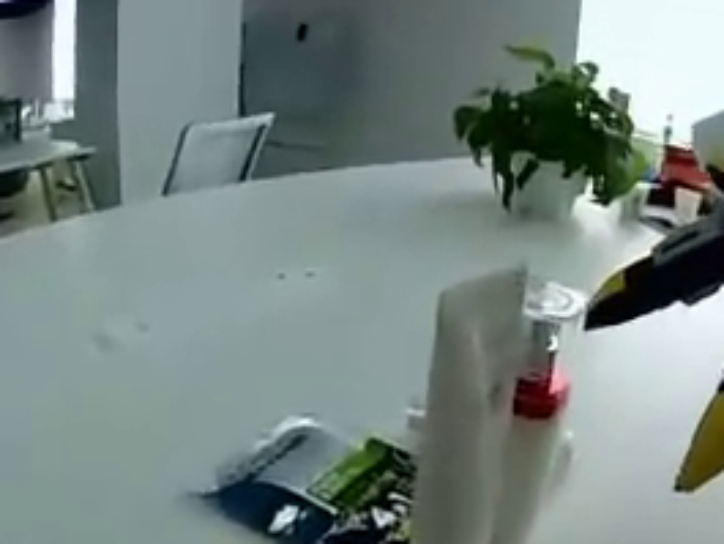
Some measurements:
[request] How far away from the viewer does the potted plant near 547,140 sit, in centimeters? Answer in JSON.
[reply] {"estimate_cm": 102.0}
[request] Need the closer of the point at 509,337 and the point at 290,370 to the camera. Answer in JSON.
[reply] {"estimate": "point at 509,337"}
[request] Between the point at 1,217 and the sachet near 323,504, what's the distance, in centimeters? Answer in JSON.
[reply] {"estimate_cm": 352.6}
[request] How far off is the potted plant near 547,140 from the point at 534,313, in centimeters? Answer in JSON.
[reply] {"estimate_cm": 88.2}
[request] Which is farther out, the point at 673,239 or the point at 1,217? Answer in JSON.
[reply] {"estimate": "point at 1,217"}
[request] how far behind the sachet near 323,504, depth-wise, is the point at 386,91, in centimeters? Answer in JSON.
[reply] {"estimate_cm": 278.1}
